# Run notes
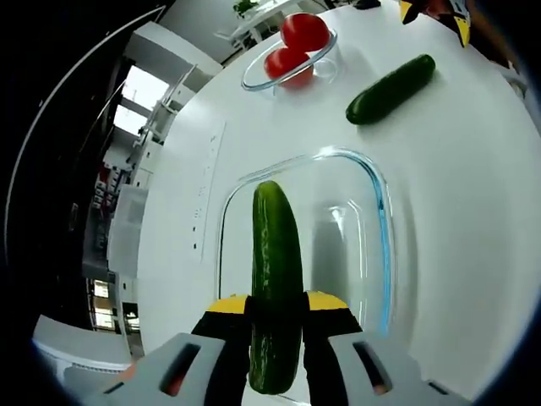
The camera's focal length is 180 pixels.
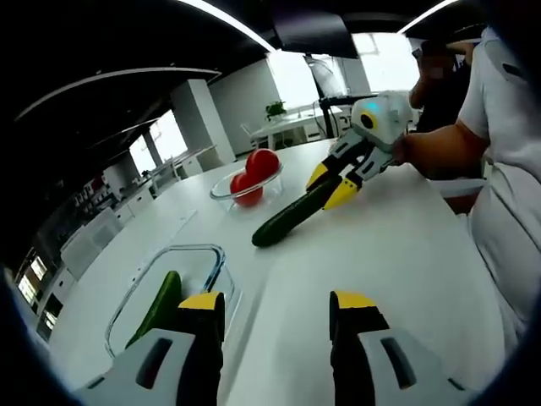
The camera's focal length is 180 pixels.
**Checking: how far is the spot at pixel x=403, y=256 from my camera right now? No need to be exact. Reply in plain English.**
I'd say 6 in.

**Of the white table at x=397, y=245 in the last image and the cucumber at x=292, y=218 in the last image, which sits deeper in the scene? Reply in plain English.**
The cucumber is further away.

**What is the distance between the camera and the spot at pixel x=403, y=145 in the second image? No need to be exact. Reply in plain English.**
The camera is 9 in from the spot at pixel x=403, y=145 in the second image.

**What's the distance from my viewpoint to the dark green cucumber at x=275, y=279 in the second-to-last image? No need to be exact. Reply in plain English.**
The dark green cucumber at x=275, y=279 in the second-to-last image sits about 4 in away.

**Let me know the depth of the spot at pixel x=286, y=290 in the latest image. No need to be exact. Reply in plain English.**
About 7 in from the camera.

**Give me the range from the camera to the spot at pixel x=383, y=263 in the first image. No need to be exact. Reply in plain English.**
Its depth is about 5 in.

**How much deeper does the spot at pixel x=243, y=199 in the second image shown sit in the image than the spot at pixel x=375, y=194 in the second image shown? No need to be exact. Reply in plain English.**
About 3 in.

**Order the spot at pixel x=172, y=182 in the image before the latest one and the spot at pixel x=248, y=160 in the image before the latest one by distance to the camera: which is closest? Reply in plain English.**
The spot at pixel x=248, y=160 in the image before the latest one is closer to the camera.

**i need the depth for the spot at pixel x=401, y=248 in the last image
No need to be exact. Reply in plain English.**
The camera is 7 in from the spot at pixel x=401, y=248 in the last image.

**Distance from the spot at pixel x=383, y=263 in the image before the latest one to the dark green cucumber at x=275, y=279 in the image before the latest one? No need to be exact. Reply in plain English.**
That's roughly 4 in.

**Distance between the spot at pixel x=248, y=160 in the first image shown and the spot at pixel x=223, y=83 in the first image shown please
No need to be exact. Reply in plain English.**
Roughly 17 in in a straight line.

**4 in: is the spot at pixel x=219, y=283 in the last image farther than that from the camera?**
Yes.

